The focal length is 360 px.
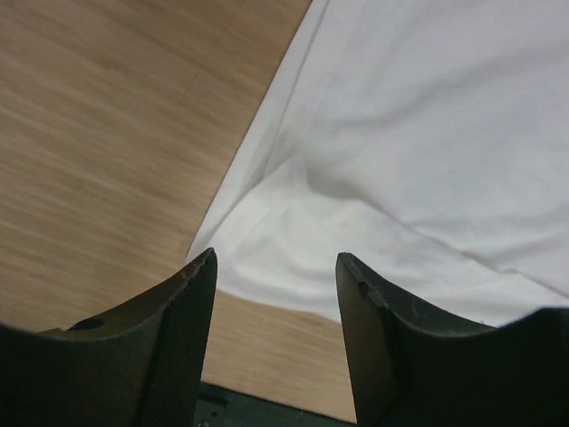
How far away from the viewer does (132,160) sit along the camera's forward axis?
0.254 m

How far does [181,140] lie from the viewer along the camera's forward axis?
0.824 ft

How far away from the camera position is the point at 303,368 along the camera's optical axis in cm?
36.4

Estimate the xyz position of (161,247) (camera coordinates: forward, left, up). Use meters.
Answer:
(0.287, 0.099, -0.028)

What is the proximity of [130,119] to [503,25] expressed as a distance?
26.2cm

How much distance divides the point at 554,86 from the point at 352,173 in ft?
0.532

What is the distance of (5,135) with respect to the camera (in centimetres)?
23.8

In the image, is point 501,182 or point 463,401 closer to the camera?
point 463,401

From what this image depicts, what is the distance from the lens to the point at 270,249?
11.28 inches

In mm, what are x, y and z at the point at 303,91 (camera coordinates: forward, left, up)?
(245, -13, 84)

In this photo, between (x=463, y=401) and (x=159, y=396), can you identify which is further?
(x=159, y=396)

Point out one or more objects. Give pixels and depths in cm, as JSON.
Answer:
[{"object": "white cloth", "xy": [431, 131], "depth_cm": 26.7}]

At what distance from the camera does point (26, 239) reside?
27.2 cm

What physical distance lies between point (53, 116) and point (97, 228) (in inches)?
3.35

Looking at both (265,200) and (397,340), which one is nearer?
(397,340)

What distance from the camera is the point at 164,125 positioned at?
9.67 inches

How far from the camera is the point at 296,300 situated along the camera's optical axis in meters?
0.302

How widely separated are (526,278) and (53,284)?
424mm
